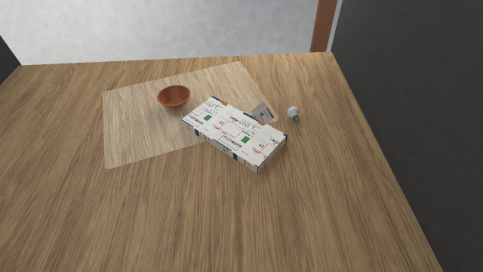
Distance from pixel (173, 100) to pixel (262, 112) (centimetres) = 26.3
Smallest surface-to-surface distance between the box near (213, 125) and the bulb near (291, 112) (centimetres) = 5.6
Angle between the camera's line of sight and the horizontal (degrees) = 47
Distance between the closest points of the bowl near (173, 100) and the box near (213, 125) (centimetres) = 3.3
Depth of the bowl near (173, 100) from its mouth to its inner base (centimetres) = 3.1
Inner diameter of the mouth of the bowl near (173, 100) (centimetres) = 8.4
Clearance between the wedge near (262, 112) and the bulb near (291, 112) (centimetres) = 3.4
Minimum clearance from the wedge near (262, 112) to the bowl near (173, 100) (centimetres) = 17.8
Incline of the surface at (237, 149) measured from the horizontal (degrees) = 1
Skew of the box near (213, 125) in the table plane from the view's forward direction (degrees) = 50
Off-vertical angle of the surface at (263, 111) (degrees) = 50
